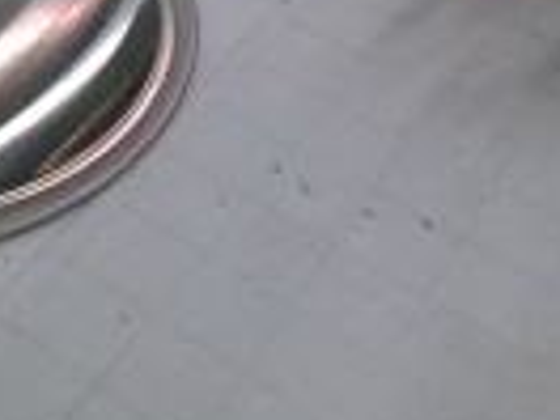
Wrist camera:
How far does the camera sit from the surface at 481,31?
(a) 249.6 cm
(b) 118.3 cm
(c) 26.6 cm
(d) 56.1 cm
(c) 26.6 cm
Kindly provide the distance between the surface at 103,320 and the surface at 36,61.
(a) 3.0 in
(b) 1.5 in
(a) 3.0 in
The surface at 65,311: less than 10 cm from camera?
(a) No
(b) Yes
(a) No
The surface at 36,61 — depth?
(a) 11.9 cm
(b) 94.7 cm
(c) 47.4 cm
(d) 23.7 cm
(d) 23.7 cm
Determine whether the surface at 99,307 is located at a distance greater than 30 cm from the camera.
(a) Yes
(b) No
(b) No
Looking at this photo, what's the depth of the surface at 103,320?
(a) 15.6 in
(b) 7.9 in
(b) 7.9 in
